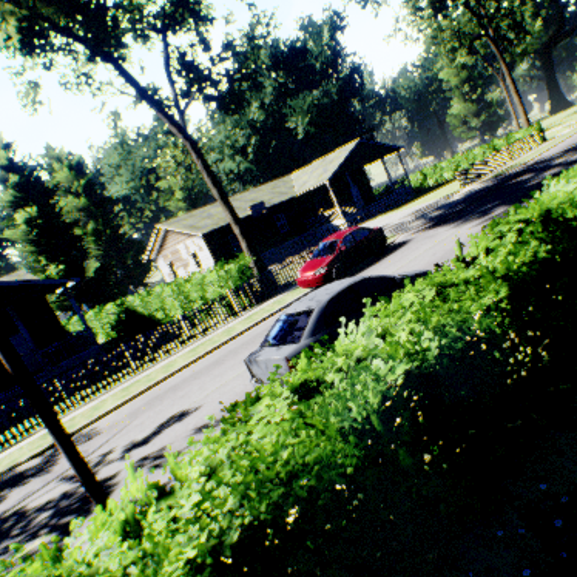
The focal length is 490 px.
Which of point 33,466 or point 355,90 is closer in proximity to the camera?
point 33,466

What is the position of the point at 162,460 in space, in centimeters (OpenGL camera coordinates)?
(-238, -337, -996)

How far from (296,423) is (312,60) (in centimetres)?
6196

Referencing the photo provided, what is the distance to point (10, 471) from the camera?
14499 mm

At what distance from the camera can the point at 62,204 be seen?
73347 millimetres

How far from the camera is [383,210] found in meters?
44.0

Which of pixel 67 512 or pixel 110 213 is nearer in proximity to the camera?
pixel 67 512

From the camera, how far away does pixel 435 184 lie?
50.5 metres

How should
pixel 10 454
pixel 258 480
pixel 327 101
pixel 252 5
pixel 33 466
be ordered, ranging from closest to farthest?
pixel 258 480, pixel 33 466, pixel 10 454, pixel 252 5, pixel 327 101

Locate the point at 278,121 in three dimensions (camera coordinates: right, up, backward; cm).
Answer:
(-76, 2014, -6144)

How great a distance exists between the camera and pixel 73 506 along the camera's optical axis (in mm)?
9794

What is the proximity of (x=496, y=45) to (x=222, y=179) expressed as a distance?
3796 centimetres

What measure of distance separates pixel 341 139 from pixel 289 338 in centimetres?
5720

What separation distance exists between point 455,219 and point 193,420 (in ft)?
52.3

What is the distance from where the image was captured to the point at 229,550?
289cm

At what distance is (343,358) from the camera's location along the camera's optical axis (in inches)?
169

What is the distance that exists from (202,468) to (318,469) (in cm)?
79

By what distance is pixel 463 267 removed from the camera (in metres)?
5.99

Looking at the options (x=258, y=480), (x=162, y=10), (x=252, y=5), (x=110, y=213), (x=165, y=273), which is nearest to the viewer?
(x=258, y=480)

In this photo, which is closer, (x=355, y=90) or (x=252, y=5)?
(x=252, y=5)

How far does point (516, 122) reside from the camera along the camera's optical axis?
221 feet

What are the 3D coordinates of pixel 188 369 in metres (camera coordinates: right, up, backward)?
(-3.18, -2.72, -16.99)

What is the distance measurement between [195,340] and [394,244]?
33.3 feet
